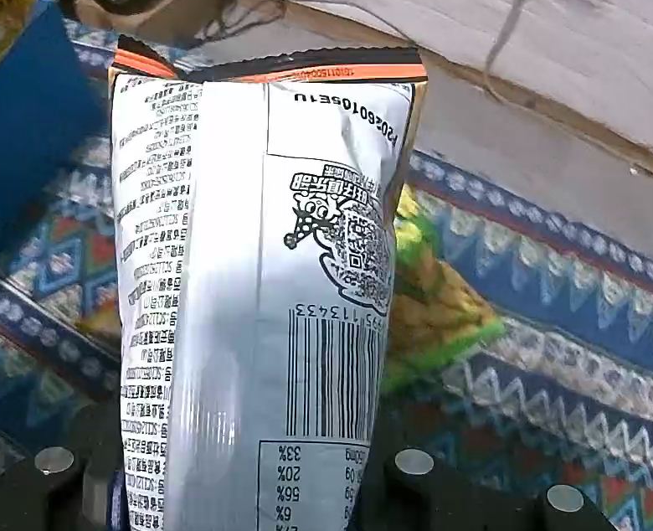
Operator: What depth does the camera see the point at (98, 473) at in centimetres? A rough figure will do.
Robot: 7 cm
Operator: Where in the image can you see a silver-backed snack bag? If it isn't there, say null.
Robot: (254, 330)
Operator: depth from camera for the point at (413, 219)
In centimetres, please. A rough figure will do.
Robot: 26 cm
